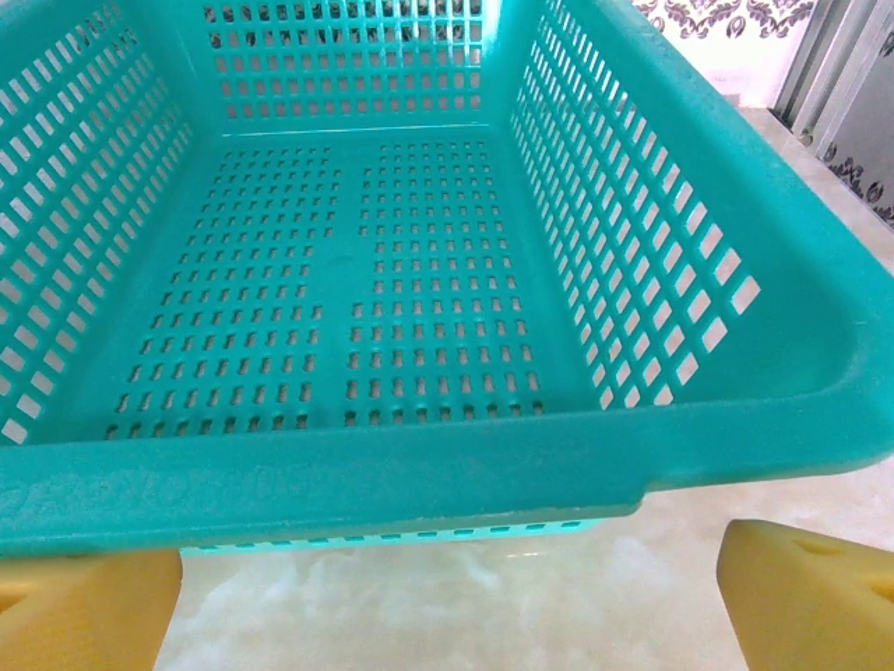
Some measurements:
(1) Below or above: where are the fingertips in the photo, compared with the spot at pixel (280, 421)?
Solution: below
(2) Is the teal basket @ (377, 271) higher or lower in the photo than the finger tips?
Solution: higher
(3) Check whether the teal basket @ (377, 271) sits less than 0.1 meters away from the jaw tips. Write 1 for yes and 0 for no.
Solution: 0
